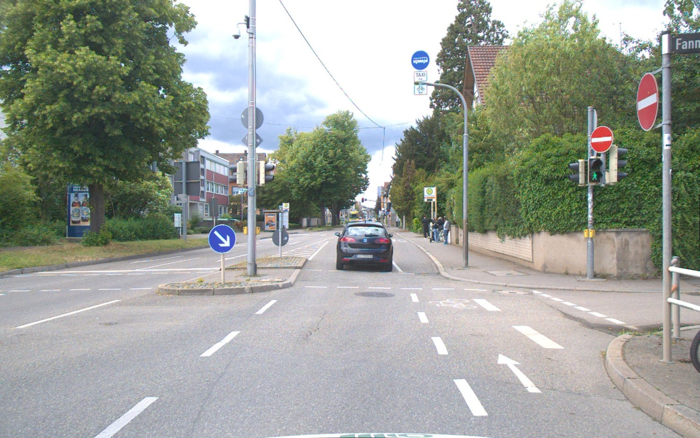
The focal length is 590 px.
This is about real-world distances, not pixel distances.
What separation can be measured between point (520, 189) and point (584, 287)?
4.36m

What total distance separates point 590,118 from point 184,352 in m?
14.8

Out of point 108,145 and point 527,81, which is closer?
point 527,81

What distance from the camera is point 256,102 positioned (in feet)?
51.1

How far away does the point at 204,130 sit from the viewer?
32097 mm

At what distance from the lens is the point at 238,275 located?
1585cm

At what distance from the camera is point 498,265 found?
18606 mm

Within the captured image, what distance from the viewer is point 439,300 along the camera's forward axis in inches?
446

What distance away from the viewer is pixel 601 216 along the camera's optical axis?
1481 centimetres

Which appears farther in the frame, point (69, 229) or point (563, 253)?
point (69, 229)

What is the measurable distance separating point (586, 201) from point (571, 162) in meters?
1.09

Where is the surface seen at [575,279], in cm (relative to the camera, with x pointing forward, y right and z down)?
(1451, 542, 150)

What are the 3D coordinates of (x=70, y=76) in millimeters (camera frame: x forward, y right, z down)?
(22961, -11118, -5158)

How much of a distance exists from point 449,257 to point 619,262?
923 cm

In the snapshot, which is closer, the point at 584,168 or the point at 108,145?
the point at 584,168

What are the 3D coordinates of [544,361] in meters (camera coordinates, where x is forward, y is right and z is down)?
(6.45, 2.07, 1.53)

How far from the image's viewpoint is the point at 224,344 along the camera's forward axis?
24.4 feet

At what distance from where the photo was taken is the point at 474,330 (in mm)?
8330

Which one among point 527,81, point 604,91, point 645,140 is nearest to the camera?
point 645,140

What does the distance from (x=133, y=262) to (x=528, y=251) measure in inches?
630

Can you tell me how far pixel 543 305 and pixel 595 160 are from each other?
4.36 meters

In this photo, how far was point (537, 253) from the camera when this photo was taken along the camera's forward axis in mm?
16585

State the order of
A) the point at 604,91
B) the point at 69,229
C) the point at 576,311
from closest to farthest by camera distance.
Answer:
1. the point at 576,311
2. the point at 604,91
3. the point at 69,229
